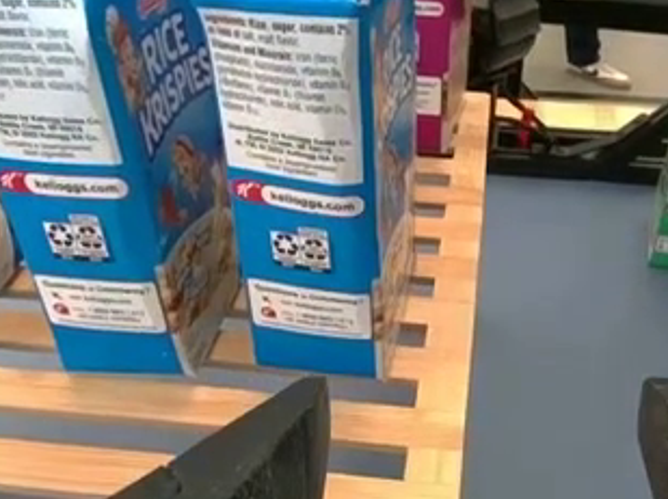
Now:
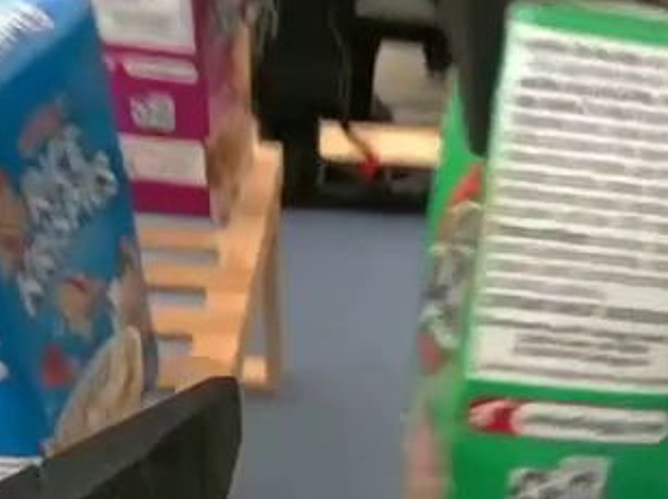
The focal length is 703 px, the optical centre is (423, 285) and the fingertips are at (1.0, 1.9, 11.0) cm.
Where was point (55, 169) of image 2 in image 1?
[391, 53]
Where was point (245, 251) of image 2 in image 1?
[472, 174]
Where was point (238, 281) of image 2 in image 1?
[470, 199]
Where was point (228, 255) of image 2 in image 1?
[457, 179]
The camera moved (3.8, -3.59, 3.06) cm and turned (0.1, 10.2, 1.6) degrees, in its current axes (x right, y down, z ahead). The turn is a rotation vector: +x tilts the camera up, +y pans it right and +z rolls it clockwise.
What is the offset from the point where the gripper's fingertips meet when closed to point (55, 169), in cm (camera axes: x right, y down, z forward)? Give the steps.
Same point in image 1: (391, 53)
Lens distortion: small
Corrected for the turn = (391, 53) rotated by (-0.1, -10.2, -1.6) degrees = (257, 51)
Parallax in x = 257 − 55 = 202 px
Pixels from centre = 257 − 423 = -166 px
Depth = (focal length × move right − pixels from centre × move ahead) ÷ parallax = (703 × 3.8 − (-166) × 3.06) ÷ 202 = (2671.4 − (-507.96)) ÷ 202 = 3179.36 ÷ 202 = 15.7 cm
Right of the camera = (x − centre x) × depth ÷ focal length = (55 − 423) × 15.7 ÷ 703 = -8.2 cm
Down from the camera = (y − centre y) × depth ÷ focal length = (169 − 285) × 15.7 ÷ 703 = -2.6 cm
Offset = (right, down, depth) − fingertips = (-8.2, -2.6, 15.7) − (1.0, 1.9, 11.0) = (-9.2, -4.5, 4.7) cm
Between the fingers? no
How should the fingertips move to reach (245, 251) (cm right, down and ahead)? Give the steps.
Same point in image 1: (472, 174)
Lens distortion: small
Corrected for the turn = (472, 174) rotated by (-0.1, -10.2, -1.6) degrees = (343, 175)
Parallax in x = 343 − 245 = 98 px
Pixels from centre = 343 − 423 = -80 px
Depth = (focal length × move right − pixels from centre × move ahead) ÷ parallax = (703 × 3.8 − (-80) × 3.06) ÷ 98 = (2671.4 − (-244.8)) ÷ 98 = 2916.2 ÷ 98 = 29.8 cm
Right of the camera = (x − centre x) × depth ÷ focal length = (245 − 423) × 29.8 ÷ 703 = -7.5 cm
Down from the camera = (y − centre y) × depth ÷ focal length = (251 − 285) × 29.8 ÷ 703 = -1.4 cm
Offset = (right, down, depth) − fingertips = (-7.5, -1.4, 29.8) − (1.0, 1.9, 11.0) = (-8.5, -3.3, 18.8) cm
Between the fingers? no
